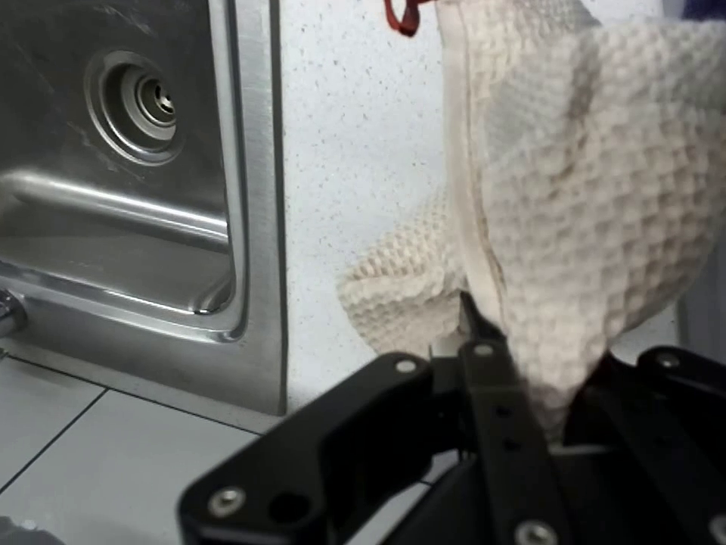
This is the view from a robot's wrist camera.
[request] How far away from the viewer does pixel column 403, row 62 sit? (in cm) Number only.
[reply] 33.1
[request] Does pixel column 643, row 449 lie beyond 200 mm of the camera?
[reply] No.
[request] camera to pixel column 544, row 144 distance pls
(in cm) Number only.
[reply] 11.5
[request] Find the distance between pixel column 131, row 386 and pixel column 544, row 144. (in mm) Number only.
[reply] 576
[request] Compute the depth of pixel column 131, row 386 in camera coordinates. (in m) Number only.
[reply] 0.597
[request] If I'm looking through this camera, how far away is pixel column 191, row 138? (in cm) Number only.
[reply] 57.7
